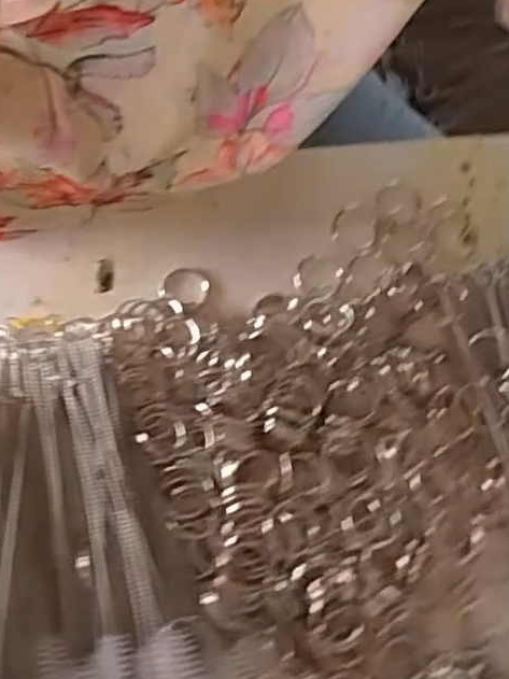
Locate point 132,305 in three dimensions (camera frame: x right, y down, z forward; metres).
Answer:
(-0.064, -0.018, 0.375)

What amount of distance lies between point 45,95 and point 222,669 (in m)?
0.248

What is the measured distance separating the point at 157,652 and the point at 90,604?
0.121 ft

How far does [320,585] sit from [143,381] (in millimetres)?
126

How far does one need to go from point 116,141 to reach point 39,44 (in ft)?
0.152

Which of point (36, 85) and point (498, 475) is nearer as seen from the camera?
point (36, 85)

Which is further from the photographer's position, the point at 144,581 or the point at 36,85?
the point at 144,581

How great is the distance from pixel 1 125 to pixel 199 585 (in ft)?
0.723

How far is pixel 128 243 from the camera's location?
386mm

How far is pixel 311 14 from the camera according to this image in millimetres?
240

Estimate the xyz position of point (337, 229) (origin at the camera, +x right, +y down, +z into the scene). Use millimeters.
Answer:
(45, -60, 400)

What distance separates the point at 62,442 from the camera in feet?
1.137

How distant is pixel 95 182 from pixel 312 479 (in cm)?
17.8

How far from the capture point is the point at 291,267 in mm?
393

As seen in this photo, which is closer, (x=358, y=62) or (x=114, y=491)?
(x=358, y=62)

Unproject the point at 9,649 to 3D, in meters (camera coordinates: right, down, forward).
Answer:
(-0.105, 0.131, 0.311)

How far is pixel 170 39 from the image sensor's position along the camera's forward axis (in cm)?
23.3

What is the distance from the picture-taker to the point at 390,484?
36.0 cm

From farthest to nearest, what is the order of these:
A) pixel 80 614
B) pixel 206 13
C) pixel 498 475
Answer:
pixel 498 475
pixel 80 614
pixel 206 13

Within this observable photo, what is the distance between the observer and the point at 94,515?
337 mm

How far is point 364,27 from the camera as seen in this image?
9.14 inches

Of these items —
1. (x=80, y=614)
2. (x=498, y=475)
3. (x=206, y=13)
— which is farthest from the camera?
(x=498, y=475)

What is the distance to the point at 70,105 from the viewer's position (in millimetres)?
239
